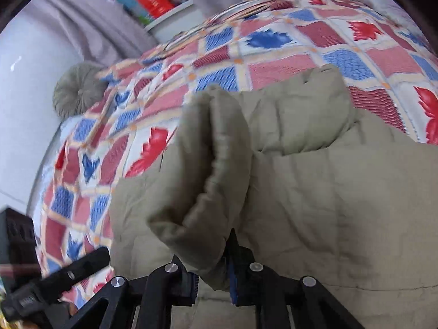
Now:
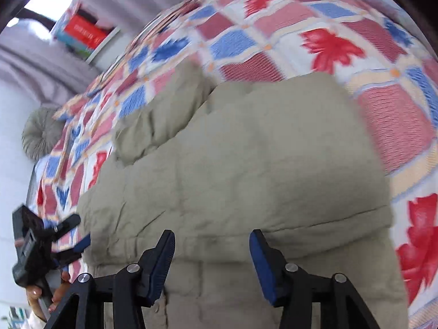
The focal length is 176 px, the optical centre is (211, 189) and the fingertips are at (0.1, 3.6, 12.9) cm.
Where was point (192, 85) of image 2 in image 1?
[345, 101]
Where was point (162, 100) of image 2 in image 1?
[304, 98]
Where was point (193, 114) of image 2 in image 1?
[339, 135]
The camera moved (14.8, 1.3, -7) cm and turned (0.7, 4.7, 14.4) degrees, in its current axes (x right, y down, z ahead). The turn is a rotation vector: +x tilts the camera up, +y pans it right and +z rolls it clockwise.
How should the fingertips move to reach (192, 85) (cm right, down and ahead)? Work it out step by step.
In image 1: (345, 101)
Lens distortion: too large to triangulate
Depth ≈ 23.1 cm
Right of the camera ≈ -2.8 cm
Down from the camera ≈ -15.6 cm
From the fingertips = (right, down, depth) - fingertips = (-2.8, -15.6, 23.1) - (0.1, 3.6, 12.9) = (-2.9, -19.2, 10.2) cm
Is that point where the fingertips would close? no
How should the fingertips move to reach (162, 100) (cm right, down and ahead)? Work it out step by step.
In image 1: (304, 98)
Lens distortion: too large to triangulate
Depth ≈ 26.8 cm
Right of the camera ≈ -8.4 cm
Down from the camera ≈ -15.4 cm
From the fingertips = (right, down, depth) - fingertips = (-8.4, -15.4, 26.8) - (0.1, 3.6, 12.9) = (-8.5, -19.0, 13.9) cm
Is that point where the fingertips would close? no
